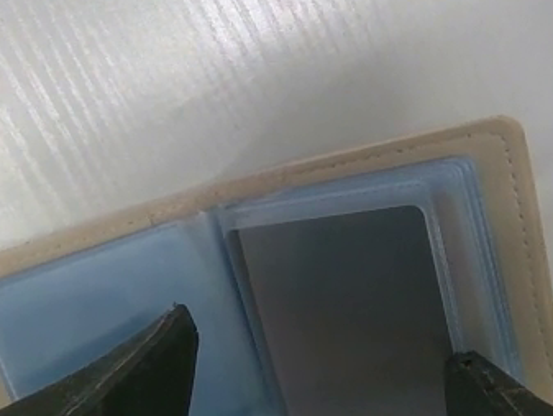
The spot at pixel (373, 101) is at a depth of nineteen centimetres.
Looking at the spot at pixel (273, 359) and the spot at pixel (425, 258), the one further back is the spot at pixel (273, 359).
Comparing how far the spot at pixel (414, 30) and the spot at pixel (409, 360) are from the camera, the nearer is the spot at pixel (409, 360).
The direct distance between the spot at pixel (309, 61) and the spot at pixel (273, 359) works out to eight centimetres.
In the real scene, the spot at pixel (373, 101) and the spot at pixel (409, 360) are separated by eight centimetres, point to point.
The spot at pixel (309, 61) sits eighteen centimetres from the camera.
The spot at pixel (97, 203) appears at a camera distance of seventeen centimetres.
